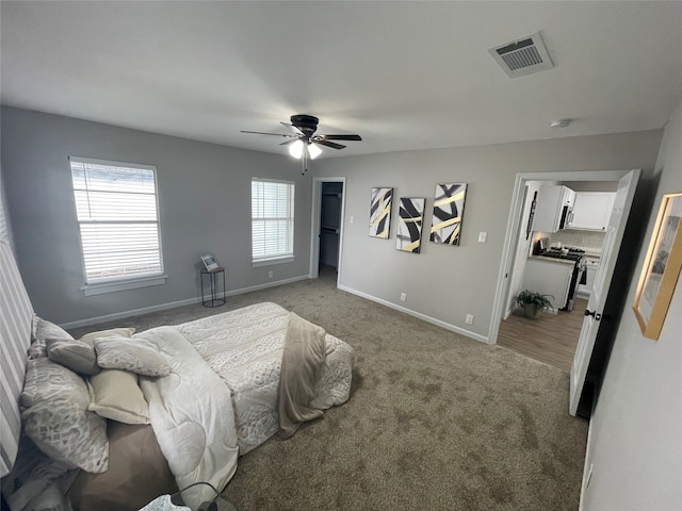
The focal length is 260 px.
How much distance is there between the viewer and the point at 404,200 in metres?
3.87

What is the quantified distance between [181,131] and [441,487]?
4217 millimetres

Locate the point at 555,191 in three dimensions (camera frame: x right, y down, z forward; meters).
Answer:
(3.32, -1.00, 4.09)

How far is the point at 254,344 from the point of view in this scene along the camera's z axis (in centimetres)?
212

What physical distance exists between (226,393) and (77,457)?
2.14 ft

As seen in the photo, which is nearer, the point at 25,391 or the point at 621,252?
the point at 25,391

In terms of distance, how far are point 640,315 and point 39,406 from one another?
2.72 meters

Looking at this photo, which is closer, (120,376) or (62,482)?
(62,482)

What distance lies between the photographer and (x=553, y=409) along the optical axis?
7.50 feet

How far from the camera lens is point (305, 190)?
5.17 metres

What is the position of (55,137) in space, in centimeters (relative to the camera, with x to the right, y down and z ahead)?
(-300, -124, 278)

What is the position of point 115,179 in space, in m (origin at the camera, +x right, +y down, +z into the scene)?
(-2.73, -0.92, 3.21)

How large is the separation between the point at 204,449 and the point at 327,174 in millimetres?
4318

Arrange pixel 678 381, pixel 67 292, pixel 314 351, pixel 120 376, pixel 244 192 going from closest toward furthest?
1. pixel 678 381
2. pixel 120 376
3. pixel 314 351
4. pixel 67 292
5. pixel 244 192

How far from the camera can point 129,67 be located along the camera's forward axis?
163cm

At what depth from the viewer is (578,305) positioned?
4828mm

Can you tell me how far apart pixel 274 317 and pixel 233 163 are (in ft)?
9.06

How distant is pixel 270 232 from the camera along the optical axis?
491 cm

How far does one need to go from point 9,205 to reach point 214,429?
3.16 metres

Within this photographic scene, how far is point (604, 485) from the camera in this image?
116 centimetres

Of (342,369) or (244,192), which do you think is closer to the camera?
(342,369)

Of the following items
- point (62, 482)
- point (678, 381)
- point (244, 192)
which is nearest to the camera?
point (678, 381)

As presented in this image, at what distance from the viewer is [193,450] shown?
1.41m
